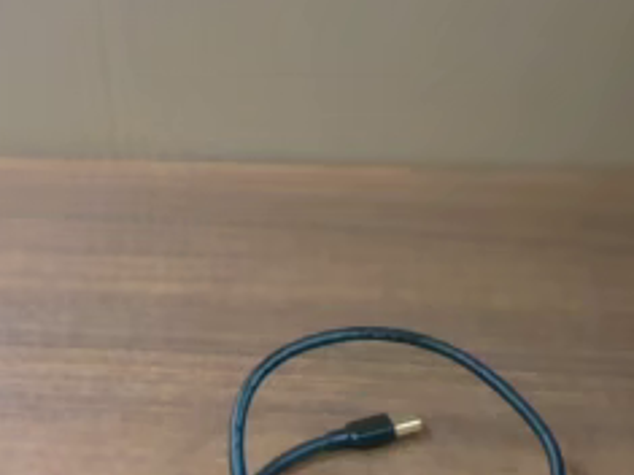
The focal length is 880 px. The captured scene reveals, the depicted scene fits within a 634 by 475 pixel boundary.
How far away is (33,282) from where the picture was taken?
1.649ft

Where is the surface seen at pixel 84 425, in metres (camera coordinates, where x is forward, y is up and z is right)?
(0.396, -0.081, -0.099)

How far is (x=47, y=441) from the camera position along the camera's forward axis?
1.274 ft

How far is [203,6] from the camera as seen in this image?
0.59m

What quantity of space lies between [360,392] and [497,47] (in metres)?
0.28

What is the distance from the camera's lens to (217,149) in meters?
0.65

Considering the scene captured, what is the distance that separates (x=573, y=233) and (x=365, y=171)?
156mm

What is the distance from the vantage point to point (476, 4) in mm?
569

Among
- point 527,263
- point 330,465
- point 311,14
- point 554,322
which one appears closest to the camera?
point 330,465

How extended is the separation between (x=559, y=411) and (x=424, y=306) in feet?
0.33

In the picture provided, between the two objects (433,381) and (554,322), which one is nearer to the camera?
(433,381)

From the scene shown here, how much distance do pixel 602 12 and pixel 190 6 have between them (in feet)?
0.91

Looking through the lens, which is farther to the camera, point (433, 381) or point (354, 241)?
point (354, 241)

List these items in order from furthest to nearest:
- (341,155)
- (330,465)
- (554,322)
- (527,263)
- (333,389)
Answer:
1. (341,155)
2. (527,263)
3. (554,322)
4. (333,389)
5. (330,465)

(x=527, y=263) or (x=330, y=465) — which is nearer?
(x=330, y=465)

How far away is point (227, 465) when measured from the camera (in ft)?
1.22

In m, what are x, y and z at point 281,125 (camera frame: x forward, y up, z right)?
(0.630, 0.081, -0.023)

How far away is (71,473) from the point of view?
0.37 m

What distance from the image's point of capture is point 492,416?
0.39 m

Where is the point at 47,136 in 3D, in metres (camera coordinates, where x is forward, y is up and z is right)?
(0.656, 0.075, -0.194)

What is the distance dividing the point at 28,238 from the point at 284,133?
18.9 centimetres

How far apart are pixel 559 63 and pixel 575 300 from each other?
0.641 feet

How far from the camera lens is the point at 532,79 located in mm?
589
